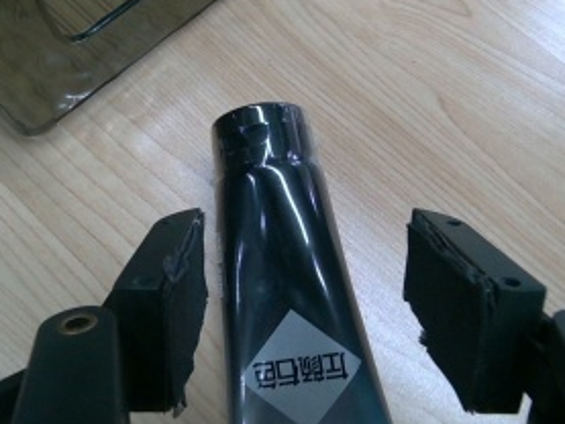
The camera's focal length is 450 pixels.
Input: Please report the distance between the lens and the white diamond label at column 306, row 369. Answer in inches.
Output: 5.6
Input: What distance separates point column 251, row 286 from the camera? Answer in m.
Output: 0.146
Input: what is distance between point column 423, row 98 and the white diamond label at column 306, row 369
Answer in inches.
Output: 5.1
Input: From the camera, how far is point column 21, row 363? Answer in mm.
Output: 160
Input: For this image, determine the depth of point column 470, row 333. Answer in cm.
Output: 7.6
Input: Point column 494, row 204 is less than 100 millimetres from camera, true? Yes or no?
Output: No
